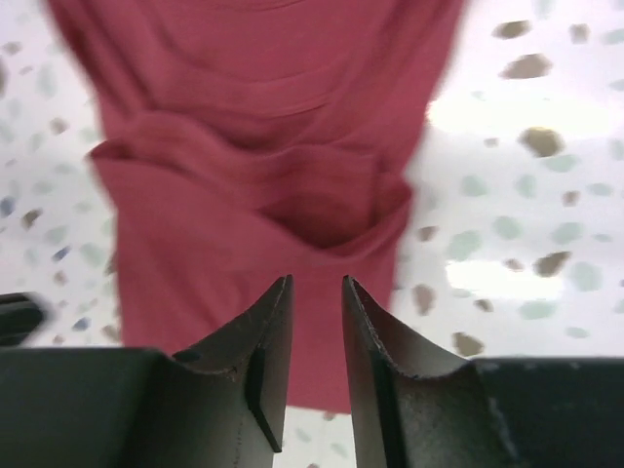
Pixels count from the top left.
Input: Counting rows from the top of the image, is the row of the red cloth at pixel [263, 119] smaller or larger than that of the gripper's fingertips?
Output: smaller
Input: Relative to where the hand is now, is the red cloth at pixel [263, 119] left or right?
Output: left
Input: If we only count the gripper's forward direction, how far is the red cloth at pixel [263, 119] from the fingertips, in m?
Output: 0.114
